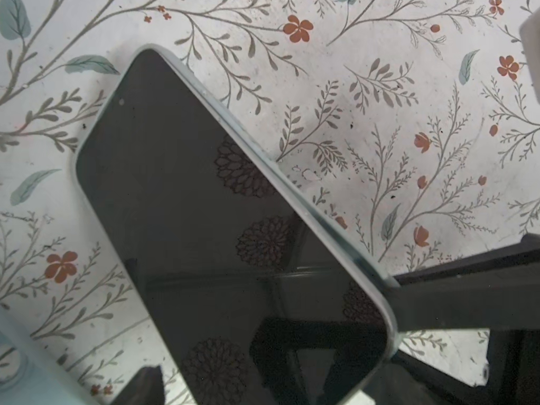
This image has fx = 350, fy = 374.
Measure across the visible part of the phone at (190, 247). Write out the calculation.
True size ≈ 14.6 cm
Edges: (85, 140), (341, 402)
Size in the image = sqrt((341 - 85)^2 + (402 - 140)^2) = 366 px
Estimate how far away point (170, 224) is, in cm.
14.1
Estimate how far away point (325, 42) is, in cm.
22.6
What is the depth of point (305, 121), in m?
0.213
